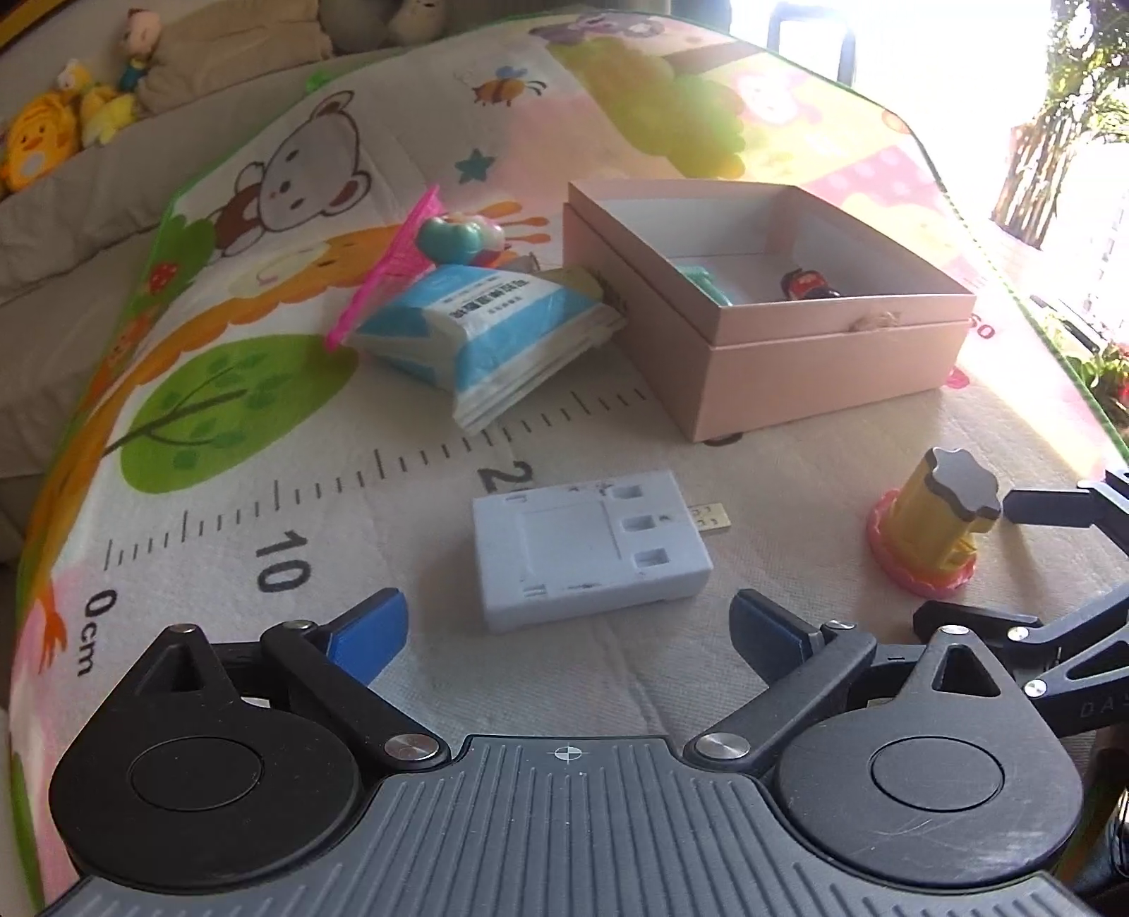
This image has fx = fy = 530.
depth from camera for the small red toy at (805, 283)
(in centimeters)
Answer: 31.4 centimeters
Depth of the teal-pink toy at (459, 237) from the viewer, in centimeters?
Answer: 27.8 centimeters
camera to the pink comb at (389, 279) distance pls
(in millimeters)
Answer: 306 millimeters
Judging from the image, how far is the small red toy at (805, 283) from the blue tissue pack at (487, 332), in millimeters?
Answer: 222 millimeters
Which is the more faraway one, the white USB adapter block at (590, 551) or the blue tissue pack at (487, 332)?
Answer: The blue tissue pack
